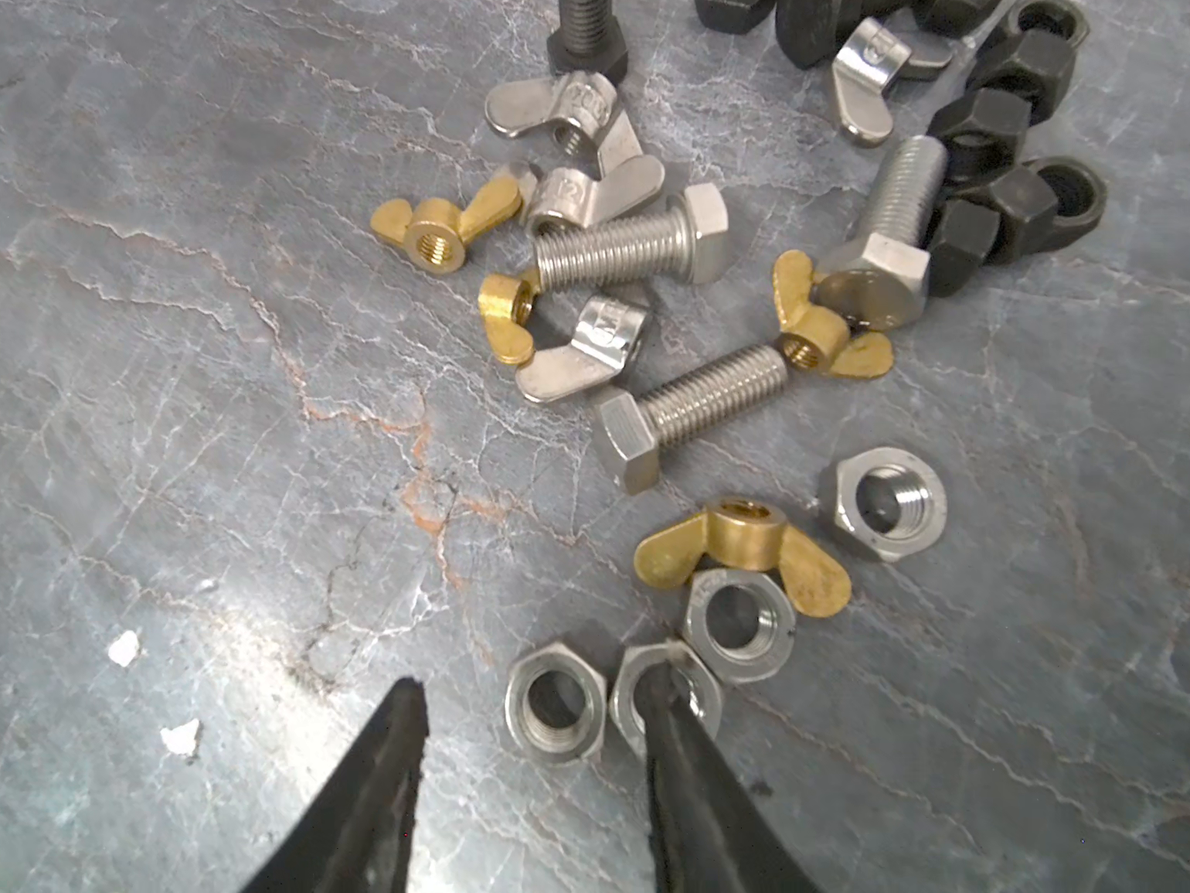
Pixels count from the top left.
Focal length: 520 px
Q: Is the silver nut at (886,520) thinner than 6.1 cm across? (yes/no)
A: Yes
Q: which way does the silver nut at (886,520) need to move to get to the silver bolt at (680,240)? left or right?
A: Left
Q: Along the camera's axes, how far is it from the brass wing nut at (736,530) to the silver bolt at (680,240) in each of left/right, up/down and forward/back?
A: Left 0.8 cm, up 6.8 cm, forward 1.9 cm
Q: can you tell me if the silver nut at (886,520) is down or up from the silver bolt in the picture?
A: Down
